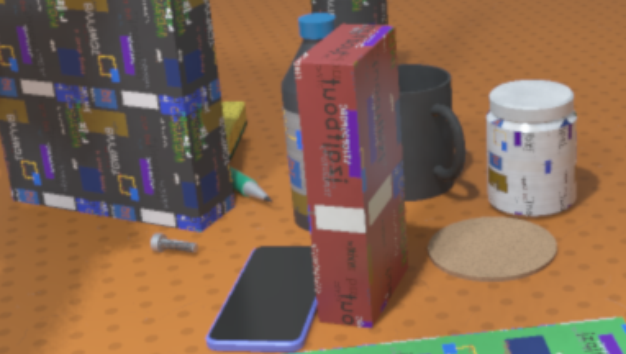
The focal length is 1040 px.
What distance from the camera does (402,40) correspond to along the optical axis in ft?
4.525

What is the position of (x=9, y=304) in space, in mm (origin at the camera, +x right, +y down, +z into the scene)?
(-227, 95, 818)

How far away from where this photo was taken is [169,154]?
881 millimetres

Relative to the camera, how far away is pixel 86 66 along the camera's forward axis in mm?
886

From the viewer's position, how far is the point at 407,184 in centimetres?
91.2

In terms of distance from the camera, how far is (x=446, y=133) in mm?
910

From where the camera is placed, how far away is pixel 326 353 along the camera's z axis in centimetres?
68.9

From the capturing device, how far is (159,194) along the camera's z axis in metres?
0.904

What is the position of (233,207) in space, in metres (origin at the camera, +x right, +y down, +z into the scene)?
(-0.069, 0.027, 0.937)

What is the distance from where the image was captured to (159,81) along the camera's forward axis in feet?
2.804

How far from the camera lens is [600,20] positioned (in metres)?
1.397
